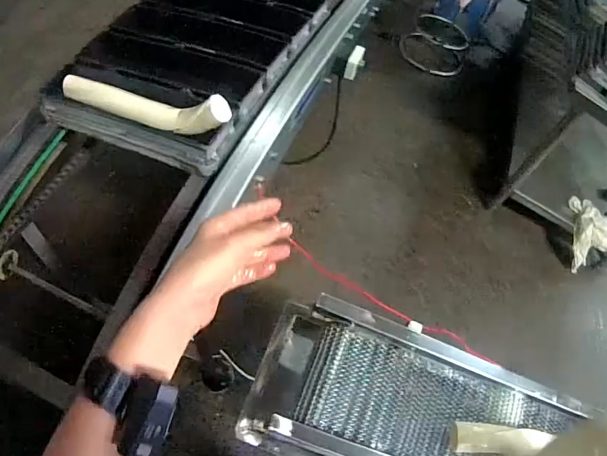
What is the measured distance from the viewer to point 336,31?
1.020m

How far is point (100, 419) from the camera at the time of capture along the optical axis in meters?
0.310

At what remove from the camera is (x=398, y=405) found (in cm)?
63.5

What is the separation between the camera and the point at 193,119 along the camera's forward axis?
739 millimetres

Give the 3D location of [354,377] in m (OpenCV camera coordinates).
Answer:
(0.077, 0.226, 0.653)

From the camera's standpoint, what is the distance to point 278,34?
865 mm

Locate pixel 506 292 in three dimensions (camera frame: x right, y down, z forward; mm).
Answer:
(878, 261, 1790)

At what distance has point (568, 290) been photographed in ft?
5.931

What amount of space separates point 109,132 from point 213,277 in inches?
19.82

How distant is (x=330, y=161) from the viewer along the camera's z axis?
1909mm

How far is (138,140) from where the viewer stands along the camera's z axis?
728 mm

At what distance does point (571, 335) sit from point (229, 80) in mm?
1817

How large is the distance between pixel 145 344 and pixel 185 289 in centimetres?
5.5

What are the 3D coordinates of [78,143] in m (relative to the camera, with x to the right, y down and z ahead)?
(-0.528, -0.216, 0.955)

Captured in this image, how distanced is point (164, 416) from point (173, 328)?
0.075 metres

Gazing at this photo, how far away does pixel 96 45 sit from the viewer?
85.8 cm
